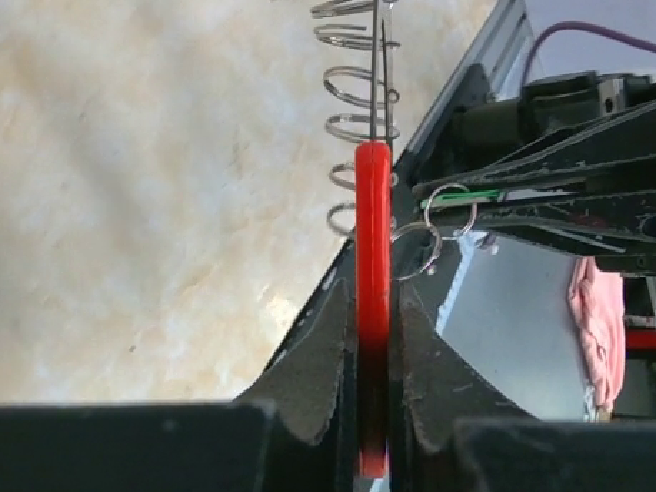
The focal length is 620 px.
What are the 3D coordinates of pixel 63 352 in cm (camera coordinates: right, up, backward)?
(-9.6, -3.9, -23.5)

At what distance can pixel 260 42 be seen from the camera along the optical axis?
13.14 inches

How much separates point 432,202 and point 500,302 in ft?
1.340

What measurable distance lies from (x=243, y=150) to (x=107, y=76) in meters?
0.081

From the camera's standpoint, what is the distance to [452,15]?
0.555 meters

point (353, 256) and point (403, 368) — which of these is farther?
point (353, 256)

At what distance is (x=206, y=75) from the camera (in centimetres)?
29.9

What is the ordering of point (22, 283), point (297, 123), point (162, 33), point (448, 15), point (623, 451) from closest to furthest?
point (623, 451)
point (22, 283)
point (162, 33)
point (297, 123)
point (448, 15)

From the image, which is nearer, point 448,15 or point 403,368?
point 403,368

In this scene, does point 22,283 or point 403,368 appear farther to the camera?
point 22,283

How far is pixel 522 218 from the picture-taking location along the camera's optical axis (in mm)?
201

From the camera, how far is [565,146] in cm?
19.4

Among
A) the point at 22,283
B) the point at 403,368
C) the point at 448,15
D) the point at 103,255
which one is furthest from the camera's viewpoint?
the point at 448,15

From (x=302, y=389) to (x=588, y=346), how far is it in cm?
81.9

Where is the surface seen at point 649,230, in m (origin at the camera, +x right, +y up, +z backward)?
(0.100, 0.005, -0.184)

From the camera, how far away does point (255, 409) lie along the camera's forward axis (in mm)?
35

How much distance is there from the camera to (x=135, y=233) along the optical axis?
0.262 meters

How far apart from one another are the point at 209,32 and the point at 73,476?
0.296 meters

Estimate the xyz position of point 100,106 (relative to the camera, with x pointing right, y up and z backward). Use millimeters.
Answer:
(-90, 56, -252)

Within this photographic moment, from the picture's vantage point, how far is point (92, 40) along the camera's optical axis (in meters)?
0.250

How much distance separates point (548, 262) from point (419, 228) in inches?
13.24

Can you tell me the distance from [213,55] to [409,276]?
20.8 cm

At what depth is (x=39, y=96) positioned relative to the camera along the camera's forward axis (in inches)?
9.10
